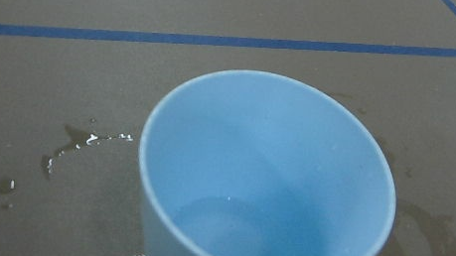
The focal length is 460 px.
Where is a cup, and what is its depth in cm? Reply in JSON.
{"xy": [265, 198], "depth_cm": 19.3}
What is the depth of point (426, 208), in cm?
24.0
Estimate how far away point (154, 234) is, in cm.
12.4
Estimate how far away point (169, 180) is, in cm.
17.2
